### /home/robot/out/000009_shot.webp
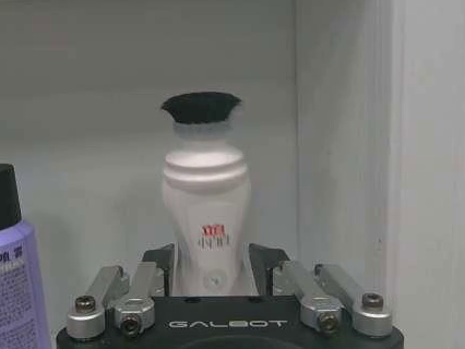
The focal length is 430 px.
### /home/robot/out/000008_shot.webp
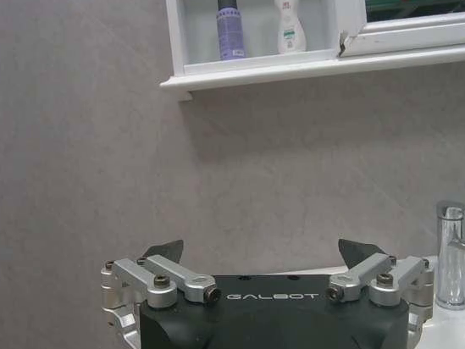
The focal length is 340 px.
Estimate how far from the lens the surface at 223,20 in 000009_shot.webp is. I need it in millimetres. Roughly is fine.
About 244 millimetres.
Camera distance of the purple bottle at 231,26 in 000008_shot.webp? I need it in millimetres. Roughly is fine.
About 568 millimetres.
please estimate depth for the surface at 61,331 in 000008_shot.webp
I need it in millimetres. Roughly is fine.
About 717 millimetres.
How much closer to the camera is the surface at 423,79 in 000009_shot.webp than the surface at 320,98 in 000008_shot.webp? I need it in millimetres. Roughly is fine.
475 millimetres.
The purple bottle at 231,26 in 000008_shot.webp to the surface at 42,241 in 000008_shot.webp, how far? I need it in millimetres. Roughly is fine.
About 573 millimetres.
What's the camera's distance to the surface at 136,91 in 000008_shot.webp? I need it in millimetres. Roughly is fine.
About 669 millimetres.
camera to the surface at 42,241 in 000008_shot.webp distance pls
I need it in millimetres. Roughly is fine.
About 703 millimetres.
